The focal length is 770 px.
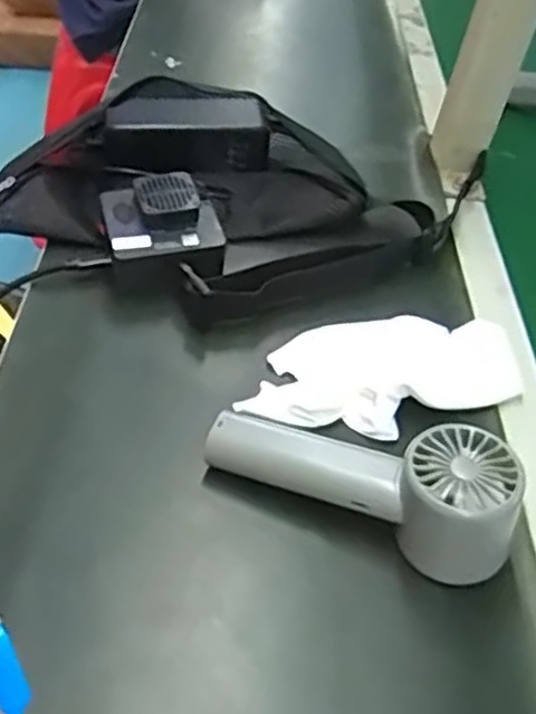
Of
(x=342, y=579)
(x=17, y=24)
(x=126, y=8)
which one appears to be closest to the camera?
(x=342, y=579)

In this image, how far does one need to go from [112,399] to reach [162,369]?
0.039m

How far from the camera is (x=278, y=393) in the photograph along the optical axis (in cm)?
46.9

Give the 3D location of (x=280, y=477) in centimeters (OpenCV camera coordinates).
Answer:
(0.6, 6.3, 41.1)

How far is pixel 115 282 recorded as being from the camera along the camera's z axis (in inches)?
20.65

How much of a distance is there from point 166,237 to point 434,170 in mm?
252

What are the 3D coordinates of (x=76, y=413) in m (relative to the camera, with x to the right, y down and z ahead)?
(-0.114, 0.034, 0.458)

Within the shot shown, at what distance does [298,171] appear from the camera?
0.601m

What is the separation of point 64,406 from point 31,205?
17.3 centimetres

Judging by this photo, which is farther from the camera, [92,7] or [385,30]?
[92,7]

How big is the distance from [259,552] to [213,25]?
0.759 metres

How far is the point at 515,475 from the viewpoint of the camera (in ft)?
1.219

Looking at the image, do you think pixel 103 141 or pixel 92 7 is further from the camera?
pixel 92 7

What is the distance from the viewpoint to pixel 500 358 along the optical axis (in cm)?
50.2

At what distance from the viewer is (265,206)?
1.951ft

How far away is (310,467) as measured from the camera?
407 mm

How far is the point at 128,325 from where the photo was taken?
0.513m

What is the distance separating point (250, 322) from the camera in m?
0.509

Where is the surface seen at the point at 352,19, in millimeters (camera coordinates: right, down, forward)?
(107, -428, 960)

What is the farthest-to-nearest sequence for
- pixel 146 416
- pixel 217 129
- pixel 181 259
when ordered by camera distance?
1. pixel 217 129
2. pixel 181 259
3. pixel 146 416

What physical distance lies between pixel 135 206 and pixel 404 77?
401mm

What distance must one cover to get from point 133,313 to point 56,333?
0.053 meters

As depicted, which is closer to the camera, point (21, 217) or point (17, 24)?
point (21, 217)
